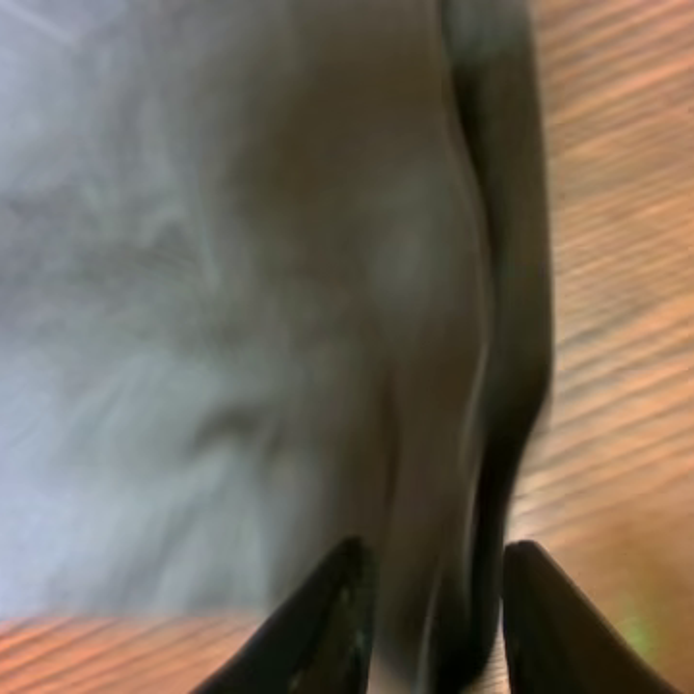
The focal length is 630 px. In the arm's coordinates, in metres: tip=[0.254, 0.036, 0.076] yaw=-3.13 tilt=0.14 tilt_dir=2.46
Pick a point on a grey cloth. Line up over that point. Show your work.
Grey cloth: at (168, 288)
Spot straight below the gripper: (402, 316)
Gap right in the picture ~ -0.059 m
Gap up in the picture ~ 0.013 m
Picture right, in the arm's axes = (cos(yaw), sin(yaw)) = (cos(-3.13), sin(-3.13)) = (-1.000, -0.012)
Picture up, in the arm's axes = (-sin(yaw), cos(yaw)) = (0.012, -1.000)
Move = gap right * picture right + gap up * picture up = -0.059 * (-1.000, -0.012) + 0.013 * (0.012, -1.000) = (0.059, -0.012) m
New position = tip + move = (0.254, 0.036) + (0.059, -0.012) = (0.313, 0.024) m
Length of the move = sqrt(0.059**2 + (-0.012)**2) = 0.060 m
Lined up already (within 0.02 m)? 0.060 >= 0.02, so no
